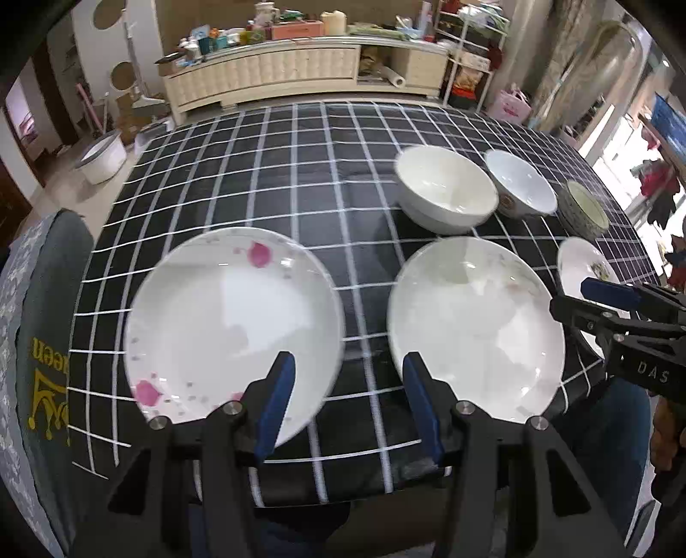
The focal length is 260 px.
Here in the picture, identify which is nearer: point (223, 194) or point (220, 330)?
point (220, 330)

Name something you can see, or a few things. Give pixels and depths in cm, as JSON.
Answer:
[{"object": "pink-flowered plate", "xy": [231, 326], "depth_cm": 20.1}]

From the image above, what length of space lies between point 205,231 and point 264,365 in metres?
0.16

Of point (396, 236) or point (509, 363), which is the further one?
point (396, 236)

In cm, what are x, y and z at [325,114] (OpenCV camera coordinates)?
(-3.6, -30.1, 38.2)

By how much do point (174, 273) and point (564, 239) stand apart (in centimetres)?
49.3

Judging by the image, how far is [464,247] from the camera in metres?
0.23

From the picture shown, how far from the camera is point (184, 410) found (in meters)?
0.16

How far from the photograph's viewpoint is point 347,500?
0.15 m

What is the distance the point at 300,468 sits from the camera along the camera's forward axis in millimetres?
158

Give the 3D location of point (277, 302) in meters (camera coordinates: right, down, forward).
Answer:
(-0.057, 0.012, 0.212)

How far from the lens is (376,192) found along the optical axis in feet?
0.96

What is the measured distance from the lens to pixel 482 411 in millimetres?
69

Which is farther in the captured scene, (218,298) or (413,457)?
(218,298)

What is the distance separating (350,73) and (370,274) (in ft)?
5.09

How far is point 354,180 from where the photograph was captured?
0.982 feet

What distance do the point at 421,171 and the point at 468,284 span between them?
13.5cm

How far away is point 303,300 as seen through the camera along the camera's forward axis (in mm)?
209
